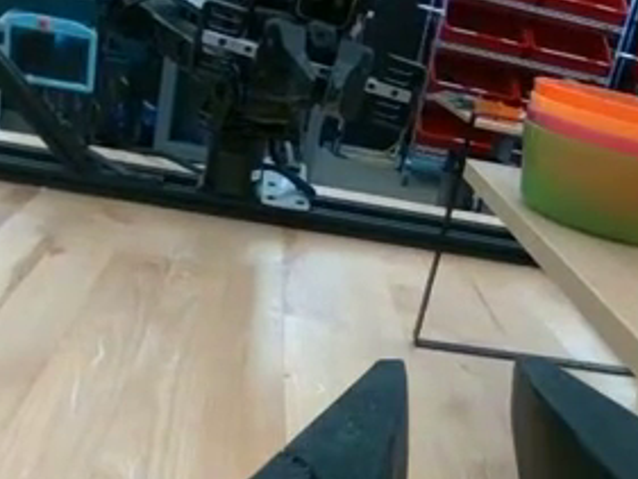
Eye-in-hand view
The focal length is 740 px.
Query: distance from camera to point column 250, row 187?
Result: Approximately 0.759 m
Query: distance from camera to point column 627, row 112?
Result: Approximately 0.369 m
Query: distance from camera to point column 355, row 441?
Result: Approximately 0.076 m
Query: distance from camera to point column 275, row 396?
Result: Approximately 0.451 m
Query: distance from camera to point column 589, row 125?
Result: Approximately 0.362 m
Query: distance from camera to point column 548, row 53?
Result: Approximately 4.417 m
